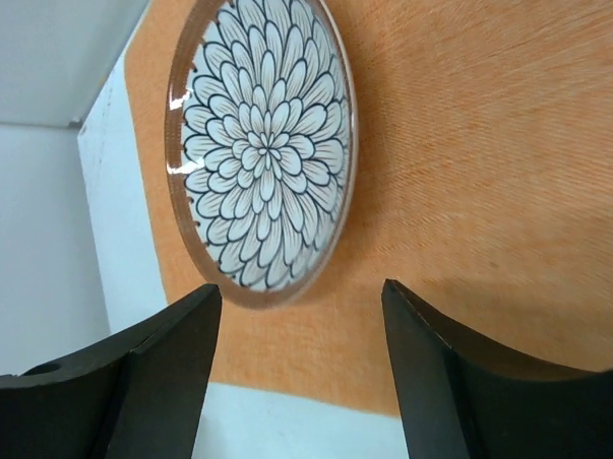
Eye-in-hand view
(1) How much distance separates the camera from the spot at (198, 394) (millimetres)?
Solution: 120
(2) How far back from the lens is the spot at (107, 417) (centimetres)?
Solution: 7.0
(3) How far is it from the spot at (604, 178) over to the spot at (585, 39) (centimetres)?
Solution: 4.8
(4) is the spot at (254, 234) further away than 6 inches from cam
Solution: yes
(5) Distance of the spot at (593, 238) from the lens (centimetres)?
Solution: 13.8
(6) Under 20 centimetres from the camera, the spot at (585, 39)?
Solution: yes
